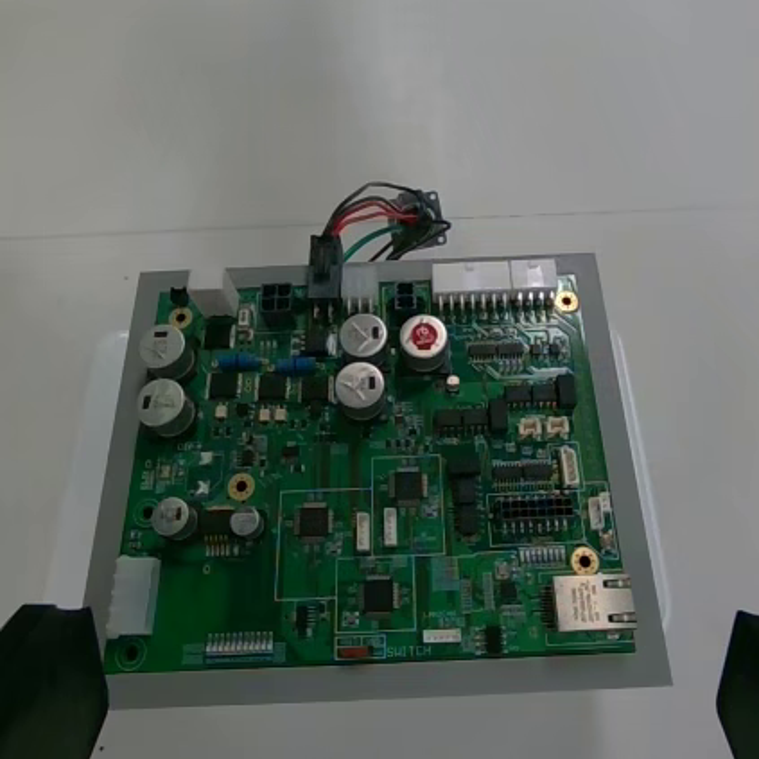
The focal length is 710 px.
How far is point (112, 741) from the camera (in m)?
0.335
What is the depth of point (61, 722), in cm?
8.1
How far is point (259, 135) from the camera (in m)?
0.527
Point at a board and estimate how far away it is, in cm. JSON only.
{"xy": [492, 496], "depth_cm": 24.9}
